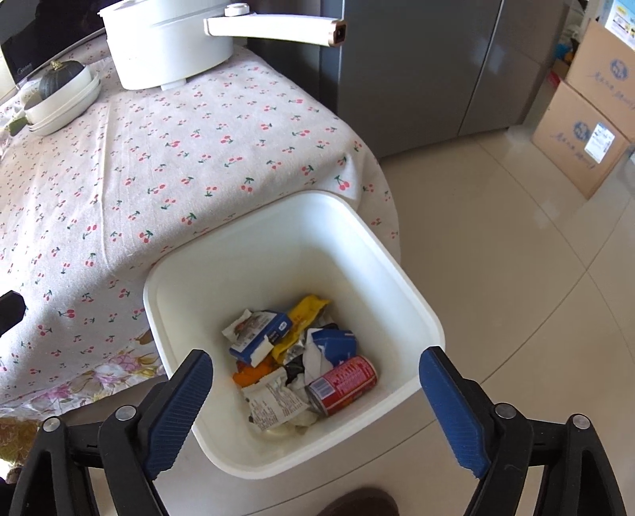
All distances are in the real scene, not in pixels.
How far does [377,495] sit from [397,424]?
13.0cm

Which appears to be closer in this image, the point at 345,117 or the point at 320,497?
the point at 320,497

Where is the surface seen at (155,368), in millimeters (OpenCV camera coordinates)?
(-222, 138, 337)

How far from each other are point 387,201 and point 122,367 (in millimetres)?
397

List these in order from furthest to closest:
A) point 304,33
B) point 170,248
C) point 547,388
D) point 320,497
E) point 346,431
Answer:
point 547,388, point 320,497, point 304,33, point 170,248, point 346,431

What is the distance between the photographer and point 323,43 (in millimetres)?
281

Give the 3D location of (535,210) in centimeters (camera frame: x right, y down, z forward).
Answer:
(63.9, -16.7, 68.0)

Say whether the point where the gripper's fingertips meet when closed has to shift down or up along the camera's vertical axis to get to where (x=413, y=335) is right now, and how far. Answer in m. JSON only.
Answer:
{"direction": "down", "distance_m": 0.029}

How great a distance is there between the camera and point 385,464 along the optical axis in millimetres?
389

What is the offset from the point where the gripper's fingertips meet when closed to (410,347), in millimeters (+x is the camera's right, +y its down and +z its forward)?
(90, 43, 142)

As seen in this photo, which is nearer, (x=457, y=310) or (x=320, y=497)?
(x=320, y=497)

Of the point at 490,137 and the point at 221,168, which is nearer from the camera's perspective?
the point at 221,168

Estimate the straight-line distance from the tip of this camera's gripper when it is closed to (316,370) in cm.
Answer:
27.7

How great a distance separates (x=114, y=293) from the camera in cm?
22.4

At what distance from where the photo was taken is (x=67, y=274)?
7.29 inches

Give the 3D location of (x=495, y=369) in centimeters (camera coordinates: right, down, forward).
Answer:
(33.8, 19.5, 46.2)

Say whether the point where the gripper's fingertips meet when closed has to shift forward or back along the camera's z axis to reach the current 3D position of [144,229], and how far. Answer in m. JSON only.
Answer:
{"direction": "forward", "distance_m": 0.081}

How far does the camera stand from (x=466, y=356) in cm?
47.7

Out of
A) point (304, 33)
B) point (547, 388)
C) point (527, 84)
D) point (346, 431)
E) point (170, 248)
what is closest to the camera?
point (346, 431)

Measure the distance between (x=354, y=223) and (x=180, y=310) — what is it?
21.2 cm

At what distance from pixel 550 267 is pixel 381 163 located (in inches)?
20.77

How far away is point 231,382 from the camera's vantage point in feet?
1.26

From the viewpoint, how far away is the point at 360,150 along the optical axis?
11.19 inches

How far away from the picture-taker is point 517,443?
0.05 metres

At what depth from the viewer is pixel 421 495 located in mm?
359

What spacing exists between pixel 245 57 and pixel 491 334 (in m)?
0.71

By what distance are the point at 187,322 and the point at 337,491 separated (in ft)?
1.17
